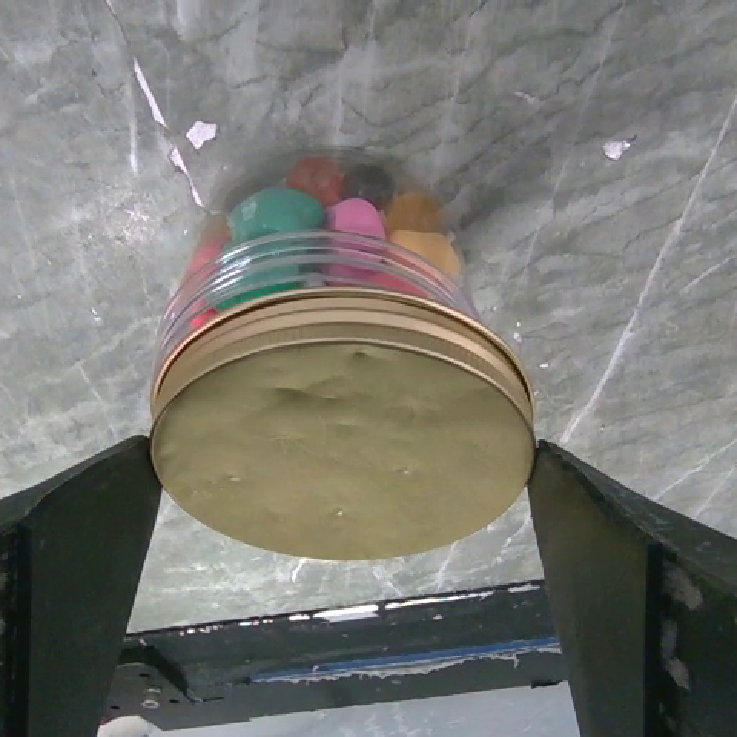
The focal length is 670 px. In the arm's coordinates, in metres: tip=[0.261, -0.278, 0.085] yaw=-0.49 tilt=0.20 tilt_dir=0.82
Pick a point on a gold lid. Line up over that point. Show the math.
Gold lid: pixel (341, 438)
Where the gripper would land: (342, 450)
Offset right in the image: about 0.000 m
Offset up in the image: about 0.013 m
Image right, in the arm's axes = (cos(yaw), sin(yaw)) = (cos(-0.49), sin(-0.49)) = (0.882, -0.471)
Image up, in the arm's axes = (-sin(yaw), cos(yaw)) = (0.471, 0.882)
Move = offset right * image right + offset up * image up = 0.000 * (0.882, -0.471) + 0.013 * (0.471, 0.882) = (0.006, 0.011) m
Goal = tip + move = (0.261, -0.278) + (0.006, 0.011) = (0.267, -0.267) m
Length of the move = sqrt(0.006^2 + 0.011^2) = 0.013 m
Lined up to begin with (within 0.02 m)? 0.013 < 0.02, so yes
